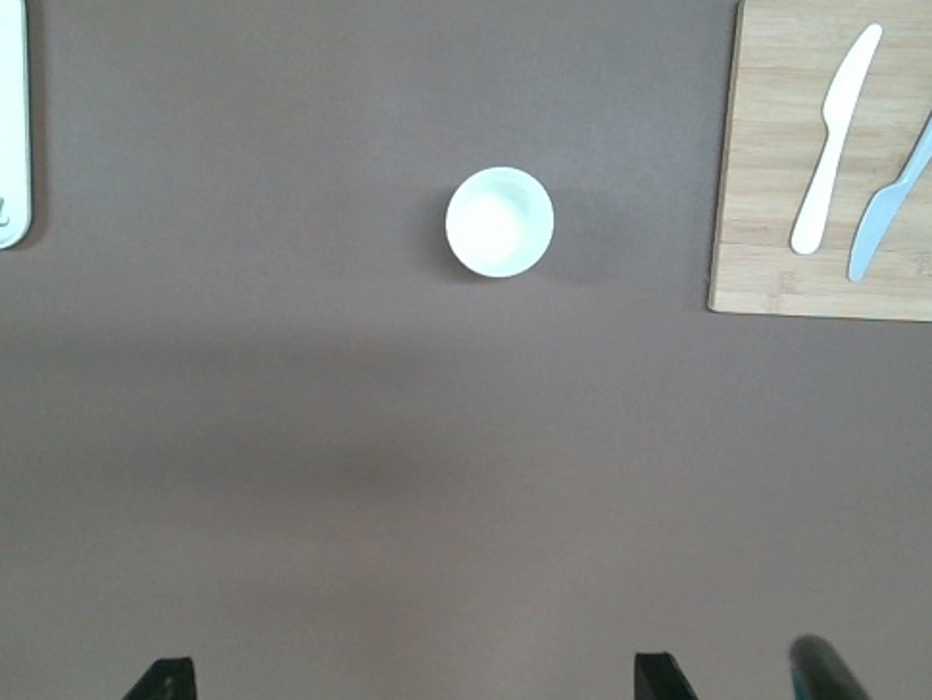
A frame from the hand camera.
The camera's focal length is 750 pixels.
Query: Give your best guess for how wide the white cup at (500, 214) is. Report lengths in inches.
Result: 3.0 inches
Query: What's the depth of the white cup at (500, 214) in this frame, in inches?
Result: 21.4 inches
